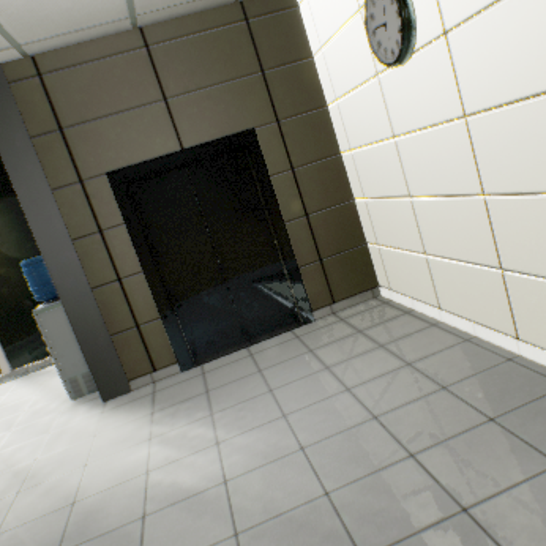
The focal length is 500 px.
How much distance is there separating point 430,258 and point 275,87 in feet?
7.68

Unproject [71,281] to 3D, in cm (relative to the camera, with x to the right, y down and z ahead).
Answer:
(-192, 8, 490)

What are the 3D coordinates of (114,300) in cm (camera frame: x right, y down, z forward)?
(-156, 27, 503)

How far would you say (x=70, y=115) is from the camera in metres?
4.73

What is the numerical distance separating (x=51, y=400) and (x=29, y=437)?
0.96m

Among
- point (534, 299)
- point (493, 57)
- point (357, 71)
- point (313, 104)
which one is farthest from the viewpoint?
point (313, 104)

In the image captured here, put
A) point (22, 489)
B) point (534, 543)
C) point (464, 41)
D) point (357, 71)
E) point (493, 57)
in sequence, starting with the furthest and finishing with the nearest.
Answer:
point (357, 71)
point (22, 489)
point (464, 41)
point (493, 57)
point (534, 543)

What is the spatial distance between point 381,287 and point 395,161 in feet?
5.68

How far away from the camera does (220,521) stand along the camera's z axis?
2.71m

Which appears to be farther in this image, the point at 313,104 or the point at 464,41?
the point at 313,104

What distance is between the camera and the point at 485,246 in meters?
3.33

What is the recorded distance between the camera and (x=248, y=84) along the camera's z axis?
5.00 metres

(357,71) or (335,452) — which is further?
(357,71)

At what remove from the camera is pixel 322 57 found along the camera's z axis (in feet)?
16.0

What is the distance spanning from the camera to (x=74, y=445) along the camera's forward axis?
4303mm

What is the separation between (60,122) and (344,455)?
12.7 feet

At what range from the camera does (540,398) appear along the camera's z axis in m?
2.82

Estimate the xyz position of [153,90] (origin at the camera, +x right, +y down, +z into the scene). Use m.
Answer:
(-1.13, -1.75, 4.84)

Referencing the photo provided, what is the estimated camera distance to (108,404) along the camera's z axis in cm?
501

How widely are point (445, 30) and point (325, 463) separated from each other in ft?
8.60

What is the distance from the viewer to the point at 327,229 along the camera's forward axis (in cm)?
536

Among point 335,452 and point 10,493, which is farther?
point 10,493

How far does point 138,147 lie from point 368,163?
221cm
